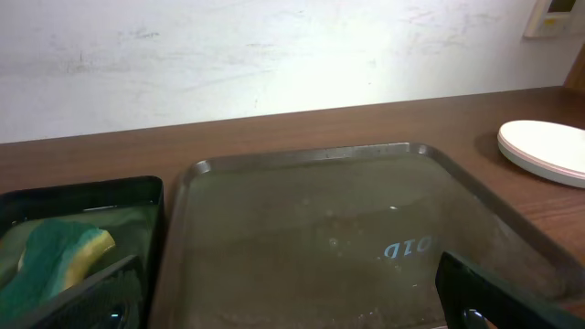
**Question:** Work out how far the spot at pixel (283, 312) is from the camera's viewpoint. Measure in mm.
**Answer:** Roughly 261 millimetres.

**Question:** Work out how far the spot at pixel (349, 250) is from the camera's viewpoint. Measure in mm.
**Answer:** Roughly 323 millimetres.

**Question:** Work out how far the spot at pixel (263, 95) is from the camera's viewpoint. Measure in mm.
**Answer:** Roughly 623 millimetres.

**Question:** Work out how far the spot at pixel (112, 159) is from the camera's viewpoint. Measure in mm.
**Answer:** Roughly 483 millimetres.

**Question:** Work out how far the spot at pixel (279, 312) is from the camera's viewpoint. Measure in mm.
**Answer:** Roughly 261 millimetres.

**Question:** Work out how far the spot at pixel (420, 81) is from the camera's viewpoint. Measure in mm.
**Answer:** Roughly 708 millimetres.

